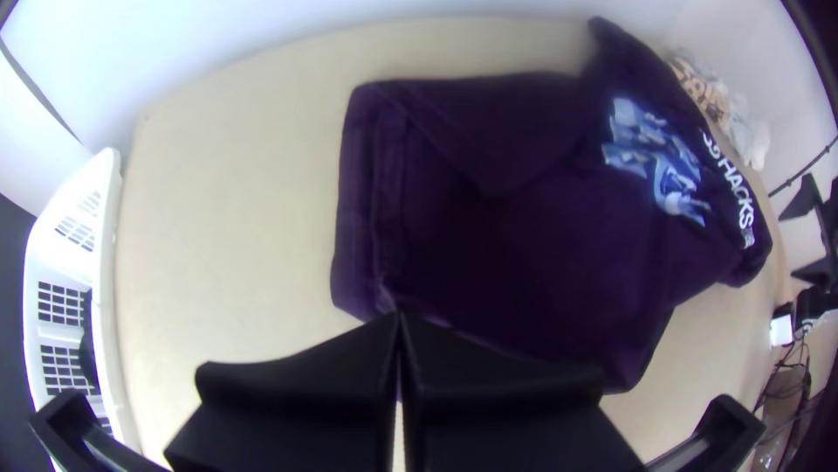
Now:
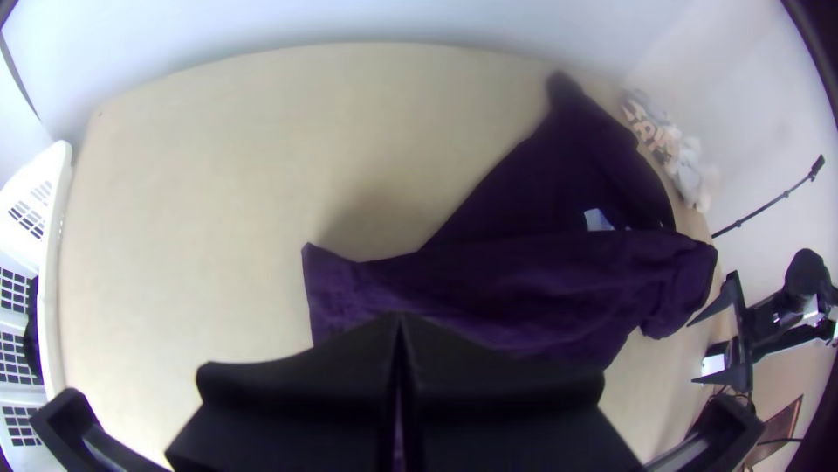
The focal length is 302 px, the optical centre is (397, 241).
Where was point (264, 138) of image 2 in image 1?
[335, 113]
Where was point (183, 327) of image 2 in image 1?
[264, 316]
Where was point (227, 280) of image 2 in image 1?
[313, 259]
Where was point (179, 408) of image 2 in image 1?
hidden
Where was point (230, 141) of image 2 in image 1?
[298, 119]
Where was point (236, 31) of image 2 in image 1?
[276, 24]
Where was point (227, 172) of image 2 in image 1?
[300, 150]
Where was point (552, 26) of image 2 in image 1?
out of view
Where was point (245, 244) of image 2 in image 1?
[330, 220]
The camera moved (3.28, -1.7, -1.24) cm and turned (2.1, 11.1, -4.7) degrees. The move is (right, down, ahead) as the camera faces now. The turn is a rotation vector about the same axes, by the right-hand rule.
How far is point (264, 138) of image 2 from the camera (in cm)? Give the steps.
Match in image 1: (335, 113)
Lens distortion: too large to triangulate
Depth: about 26.9 cm
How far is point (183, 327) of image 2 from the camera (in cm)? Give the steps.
Match in image 1: (264, 316)
Lens distortion: too large to triangulate
Depth: about 19.5 cm
